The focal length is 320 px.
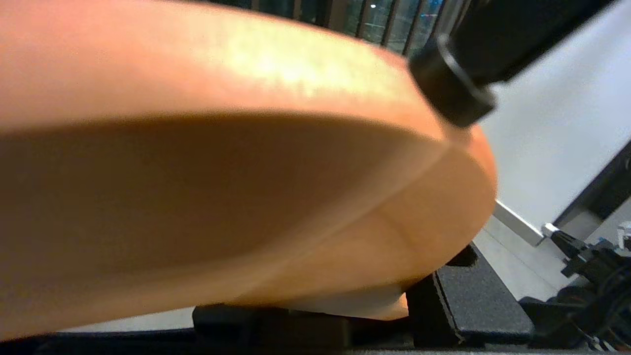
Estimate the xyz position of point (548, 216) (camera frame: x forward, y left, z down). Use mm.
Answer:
(1465, -1044, 169)

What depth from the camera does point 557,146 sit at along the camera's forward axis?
1.35 meters

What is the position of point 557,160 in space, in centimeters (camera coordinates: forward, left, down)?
(136.4, -100.7, -8.0)

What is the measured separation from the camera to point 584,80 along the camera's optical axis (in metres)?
1.21

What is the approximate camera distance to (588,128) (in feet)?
4.06

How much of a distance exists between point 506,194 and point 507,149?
9.06 inches

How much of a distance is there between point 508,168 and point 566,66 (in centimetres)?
49.1

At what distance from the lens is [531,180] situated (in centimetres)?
147.6

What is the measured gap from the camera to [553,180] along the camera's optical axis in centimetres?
140.0

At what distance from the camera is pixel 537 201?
1.49 m

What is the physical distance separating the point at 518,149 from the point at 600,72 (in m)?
0.41

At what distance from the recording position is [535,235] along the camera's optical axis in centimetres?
152.9

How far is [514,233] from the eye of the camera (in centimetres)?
160.5

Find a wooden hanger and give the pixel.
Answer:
(222,172)
